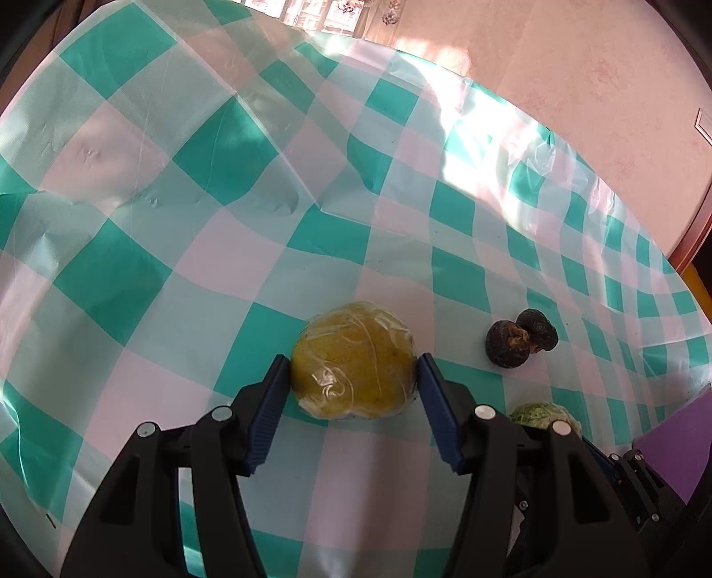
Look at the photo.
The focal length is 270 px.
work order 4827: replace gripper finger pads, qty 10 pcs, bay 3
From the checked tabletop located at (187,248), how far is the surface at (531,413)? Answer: around 23.8 centimetres
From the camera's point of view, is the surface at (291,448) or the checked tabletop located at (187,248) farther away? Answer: the checked tabletop located at (187,248)
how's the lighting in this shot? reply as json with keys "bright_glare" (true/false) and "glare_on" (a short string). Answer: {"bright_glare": true, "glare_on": "the far part of the table covering"}
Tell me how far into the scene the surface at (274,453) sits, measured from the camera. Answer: around 10.2 centimetres
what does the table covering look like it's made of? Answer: shiny plastic or vinyl
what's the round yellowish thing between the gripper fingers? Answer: it looks like a round yellow fruit wrapped in clear plastic film.
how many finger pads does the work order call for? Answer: 10 pcs
